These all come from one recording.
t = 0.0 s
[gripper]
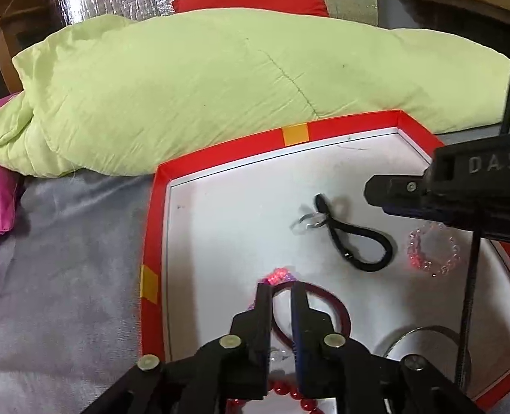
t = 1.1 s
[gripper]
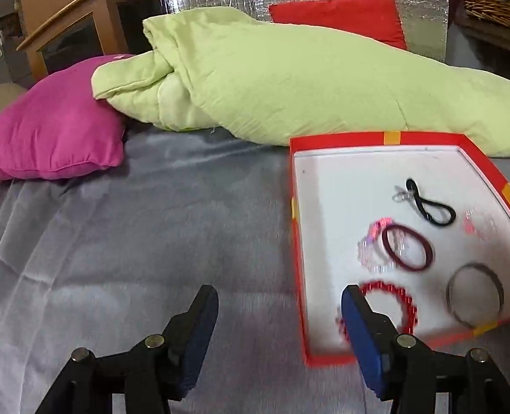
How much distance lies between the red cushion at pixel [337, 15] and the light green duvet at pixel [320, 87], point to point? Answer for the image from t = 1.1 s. 57 cm
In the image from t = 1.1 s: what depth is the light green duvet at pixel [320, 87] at 29 cm
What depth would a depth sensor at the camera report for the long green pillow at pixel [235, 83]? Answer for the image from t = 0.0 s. 22 cm
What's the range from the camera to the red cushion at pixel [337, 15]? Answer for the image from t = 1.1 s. 62 cm
